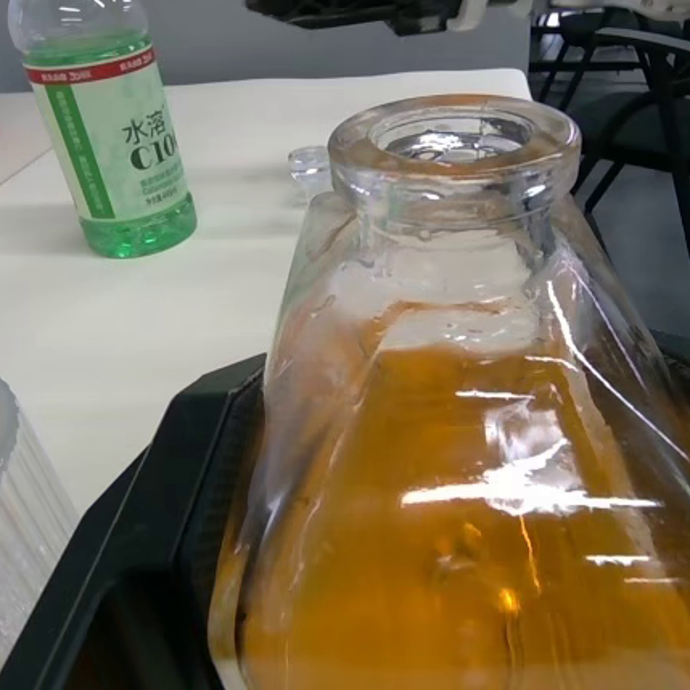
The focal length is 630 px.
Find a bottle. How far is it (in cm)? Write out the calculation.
Position in the image: (79, 29)
Edge pixels: (37, 100), (155, 57)
Apparent size = sqrt((155 - 37)^2 + (100 - 57)^2) = 126 px
Real size: about 6.2 cm
Depth = focal length * real size / apparent size = 630 * 6.2 / 126 = 31.0 cm
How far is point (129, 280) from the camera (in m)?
0.33
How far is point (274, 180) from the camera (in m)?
0.43
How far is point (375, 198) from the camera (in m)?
0.08
